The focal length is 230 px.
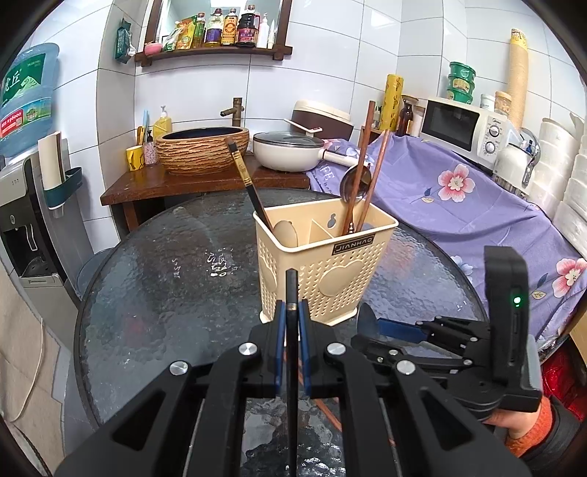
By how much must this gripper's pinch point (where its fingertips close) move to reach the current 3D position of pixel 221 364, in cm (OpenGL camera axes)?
(-2.4, -0.5, 6.4)

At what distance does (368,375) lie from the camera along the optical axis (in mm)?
61

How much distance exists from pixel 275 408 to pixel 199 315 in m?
0.165

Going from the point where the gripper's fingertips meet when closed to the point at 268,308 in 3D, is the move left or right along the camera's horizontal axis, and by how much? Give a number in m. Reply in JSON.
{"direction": "left", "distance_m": 0.030}

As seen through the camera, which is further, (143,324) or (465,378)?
(143,324)

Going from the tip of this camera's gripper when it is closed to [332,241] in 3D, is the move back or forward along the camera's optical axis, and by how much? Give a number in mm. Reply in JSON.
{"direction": "forward", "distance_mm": 56}

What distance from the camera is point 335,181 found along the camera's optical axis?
0.824m

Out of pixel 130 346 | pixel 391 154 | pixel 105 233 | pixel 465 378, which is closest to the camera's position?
pixel 465 378

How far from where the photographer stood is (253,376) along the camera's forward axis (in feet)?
0.217

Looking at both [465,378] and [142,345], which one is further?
[142,345]

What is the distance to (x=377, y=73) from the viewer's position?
996 mm

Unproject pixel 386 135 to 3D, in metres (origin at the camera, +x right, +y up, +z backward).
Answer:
(0.122, 0.146, -0.247)

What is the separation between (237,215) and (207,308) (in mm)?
283

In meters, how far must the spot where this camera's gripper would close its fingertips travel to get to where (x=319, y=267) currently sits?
0.077

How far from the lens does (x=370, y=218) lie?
0.262 metres

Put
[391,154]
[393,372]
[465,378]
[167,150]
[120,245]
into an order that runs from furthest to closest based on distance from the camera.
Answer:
[391,154]
[167,150]
[120,245]
[465,378]
[393,372]

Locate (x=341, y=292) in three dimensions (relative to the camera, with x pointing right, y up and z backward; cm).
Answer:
(5.7, -5.2, -25.5)

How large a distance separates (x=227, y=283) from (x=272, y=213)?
0.570ft

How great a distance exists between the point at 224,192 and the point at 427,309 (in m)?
0.603

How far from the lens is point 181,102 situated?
84.3 centimetres

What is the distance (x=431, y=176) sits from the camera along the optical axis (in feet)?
2.526

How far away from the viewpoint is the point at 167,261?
36.9 cm

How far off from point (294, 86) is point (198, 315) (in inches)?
46.32

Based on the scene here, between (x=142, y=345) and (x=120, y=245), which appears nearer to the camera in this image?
(x=142, y=345)

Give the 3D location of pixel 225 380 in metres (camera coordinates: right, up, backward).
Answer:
(-0.021, -0.041, -0.059)

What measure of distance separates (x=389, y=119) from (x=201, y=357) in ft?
4.347

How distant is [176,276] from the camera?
1.125 ft
